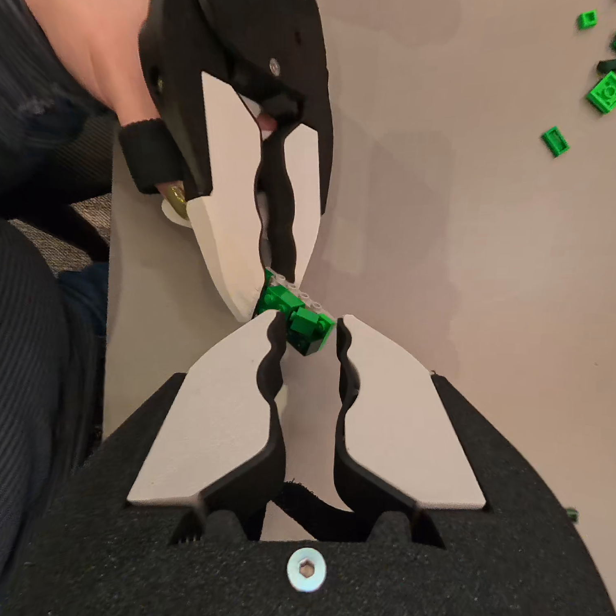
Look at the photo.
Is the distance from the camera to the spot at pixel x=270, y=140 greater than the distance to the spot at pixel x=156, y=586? yes
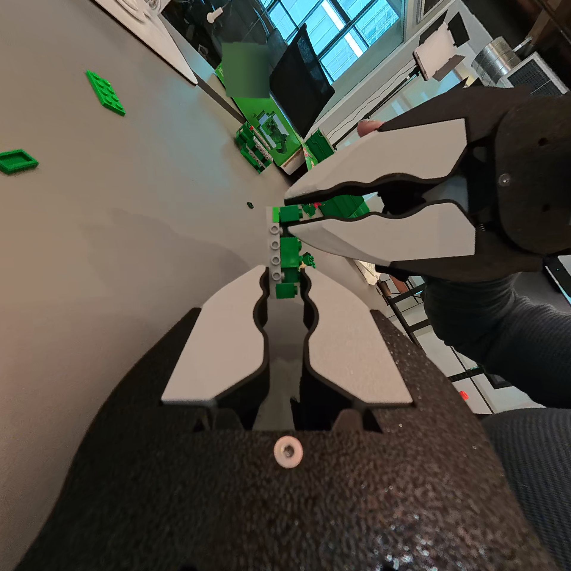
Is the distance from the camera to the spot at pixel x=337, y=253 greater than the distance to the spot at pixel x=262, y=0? no
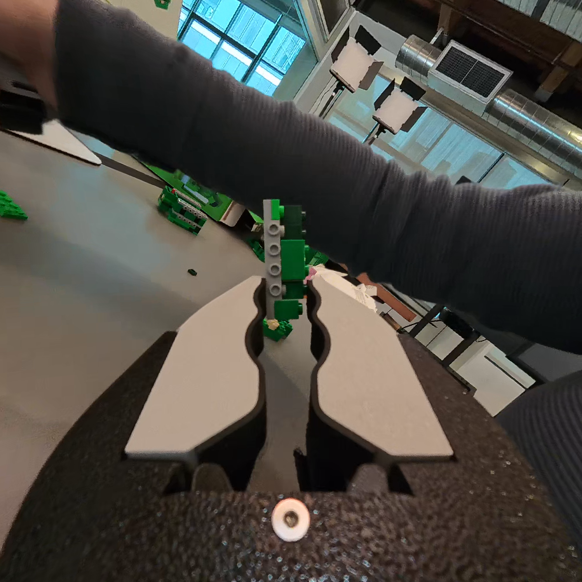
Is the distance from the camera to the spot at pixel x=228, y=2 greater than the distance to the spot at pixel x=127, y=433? yes
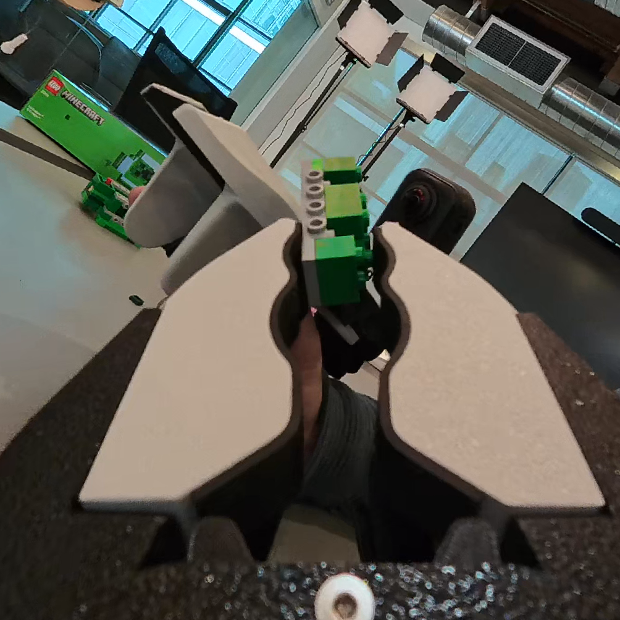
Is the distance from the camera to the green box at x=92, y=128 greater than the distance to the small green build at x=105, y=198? yes
